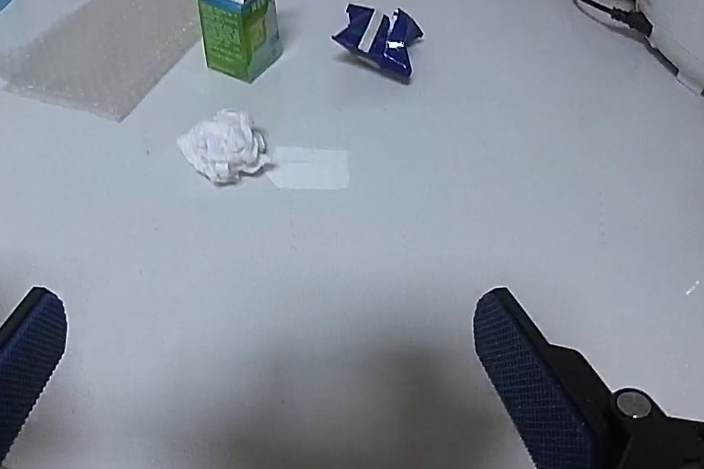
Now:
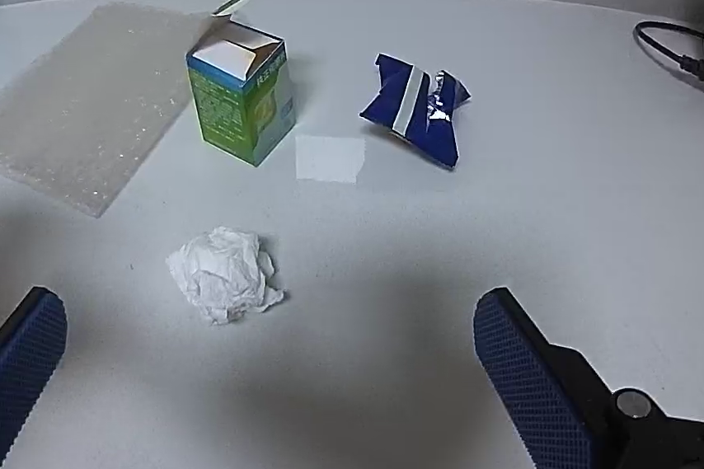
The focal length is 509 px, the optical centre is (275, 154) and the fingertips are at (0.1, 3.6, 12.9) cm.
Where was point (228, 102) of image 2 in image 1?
[229, 24]
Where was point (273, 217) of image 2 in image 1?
[263, 115]
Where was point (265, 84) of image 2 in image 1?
[258, 11]
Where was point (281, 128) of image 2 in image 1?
[270, 55]
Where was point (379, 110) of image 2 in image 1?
[347, 35]
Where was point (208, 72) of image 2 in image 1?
[214, 1]
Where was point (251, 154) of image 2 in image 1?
[246, 71]
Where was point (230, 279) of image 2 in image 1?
[230, 140]
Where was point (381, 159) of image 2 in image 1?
[350, 77]
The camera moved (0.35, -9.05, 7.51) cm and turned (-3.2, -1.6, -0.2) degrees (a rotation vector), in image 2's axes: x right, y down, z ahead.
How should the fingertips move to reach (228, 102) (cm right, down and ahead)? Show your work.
Match in image 1: (229, 24)
Lens distortion: small
Corrected for the turn = (229, 24) rotated by (3.2, 1.6, 0.2) degrees = (243, -7)
Parallax in y = -7 - 102 = -109 px
Pixels from centre = -7 - 154 = -161 px
Depth = (focal length * move down - pixels from centre * move ahead) / parallax = (509 * (-9.05) - (-161) * 7.51) / (-109) = (-4606.45 - (-1209.11)) / (-109) = -3397.34 / (-109) = 31.2 cm
Right of the camera = (x - centre x) * depth / focal length = (228 - 275) * 31.2 / 509 = -2.9 cm
Down from the camera = (y - centre y) * depth / focal length = (102 - 154) * 31.2 / 509 = -3.2 cm
Offset = (right, down, depth) - fingertips = (-2.9, -3.2, 31.2) - (0.1, 3.6, 12.9) = (-3.0, -6.8, 18.3) cm
Between the fingers? no
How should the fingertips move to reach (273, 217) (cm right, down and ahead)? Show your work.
Match in image 1: (263, 115)
Lens distortion: small
Corrected for the turn = (263, 115) rotated by (3.2, 1.6, 0.2) degrees = (277, 86)
Parallax in y = 86 - 217 = -131 px
Pixels from centre = 86 - 154 = -68 px
Depth = (focal length * move down - pixels from centre * move ahead) / parallax = (509 * (-9.05) - (-68) * 7.51) / (-131) = (-4606.45 - (-510.68)) / (-131) = -4095.77 / (-131) = 31.3 cm
Right of the camera = (x - centre x) * depth / focal length = (273 - 275) * 31.3 / 509 = -0.1 cm
Down from the camera = (y - centre y) * depth / focal length = (217 - 154) * 31.3 / 509 = 3.9 cm
Offset = (right, down, depth) - fingertips = (-0.1, 3.9, 31.3) - (0.1, 3.6, 12.9) = (-0.2, 0.3, 18.4) cm
Between the fingers? no
